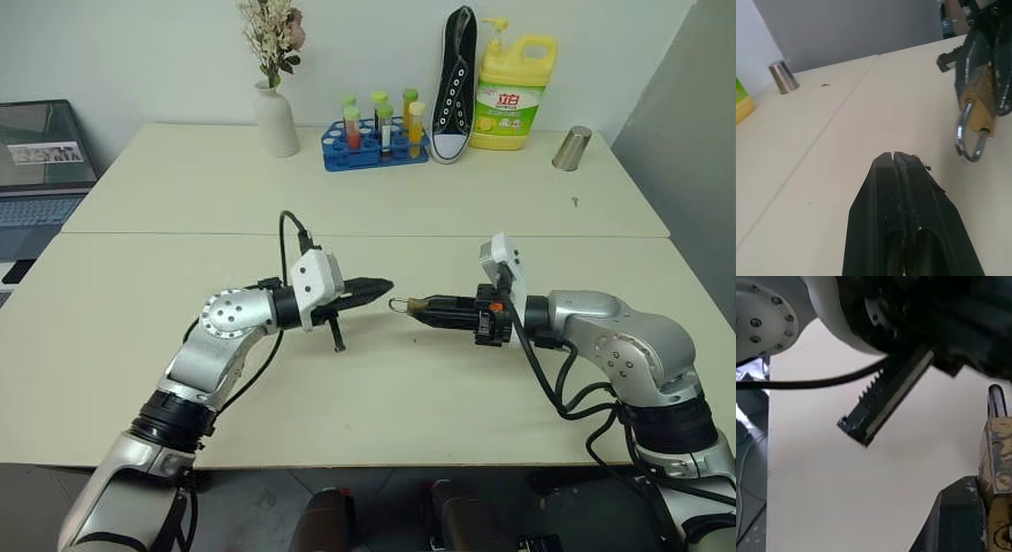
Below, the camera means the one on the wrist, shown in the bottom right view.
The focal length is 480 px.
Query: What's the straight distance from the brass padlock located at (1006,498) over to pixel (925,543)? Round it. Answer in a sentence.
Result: It's about 2 centimetres.
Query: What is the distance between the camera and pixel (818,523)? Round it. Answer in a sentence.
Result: I'd say 29 centimetres.
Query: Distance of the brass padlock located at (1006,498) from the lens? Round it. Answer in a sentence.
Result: I'd say 9 centimetres.
